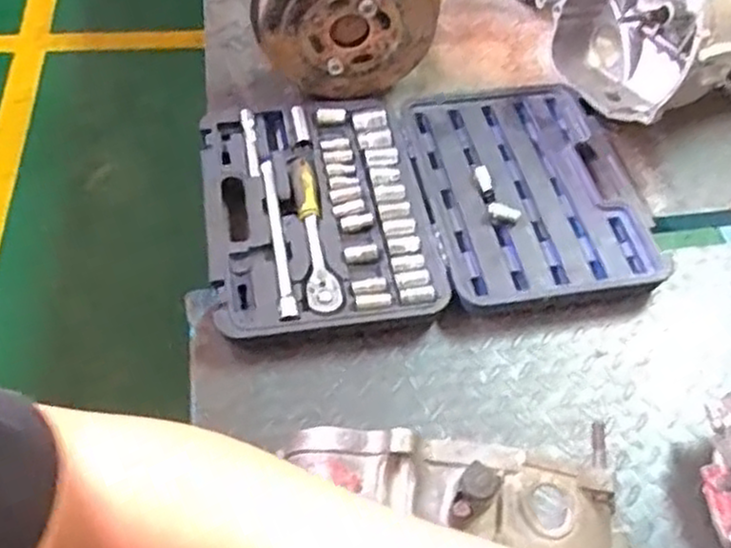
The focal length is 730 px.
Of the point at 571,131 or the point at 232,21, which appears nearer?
the point at 571,131

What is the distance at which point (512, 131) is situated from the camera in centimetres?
104.2

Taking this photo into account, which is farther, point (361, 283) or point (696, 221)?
point (696, 221)

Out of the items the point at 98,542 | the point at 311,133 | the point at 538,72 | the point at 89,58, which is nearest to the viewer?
the point at 98,542

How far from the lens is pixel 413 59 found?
1051mm

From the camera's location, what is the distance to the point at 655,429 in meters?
0.819

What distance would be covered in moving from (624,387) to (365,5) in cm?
57.1

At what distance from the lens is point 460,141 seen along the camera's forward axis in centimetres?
102.5

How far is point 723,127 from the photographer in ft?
3.557

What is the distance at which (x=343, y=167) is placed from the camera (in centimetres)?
96.8

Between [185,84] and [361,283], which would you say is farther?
[185,84]

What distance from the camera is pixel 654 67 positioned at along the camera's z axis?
1093mm

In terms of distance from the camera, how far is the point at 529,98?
1.096m

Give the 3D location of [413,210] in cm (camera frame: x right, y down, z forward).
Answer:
(6.0, -7.9, 91.5)

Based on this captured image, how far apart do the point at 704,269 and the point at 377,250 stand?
16.79 inches

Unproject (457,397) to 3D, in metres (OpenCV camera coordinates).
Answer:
(0.105, 0.141, 0.835)

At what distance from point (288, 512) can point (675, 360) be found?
0.698 meters

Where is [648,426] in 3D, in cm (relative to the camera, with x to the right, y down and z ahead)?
(31.7, 17.1, 81.9)

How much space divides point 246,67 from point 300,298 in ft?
1.522

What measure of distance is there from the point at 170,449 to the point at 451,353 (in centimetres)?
57.7

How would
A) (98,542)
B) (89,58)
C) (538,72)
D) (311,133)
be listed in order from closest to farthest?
(98,542) < (311,133) < (538,72) < (89,58)

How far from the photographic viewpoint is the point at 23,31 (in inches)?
81.63

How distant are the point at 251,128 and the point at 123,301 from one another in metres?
0.696
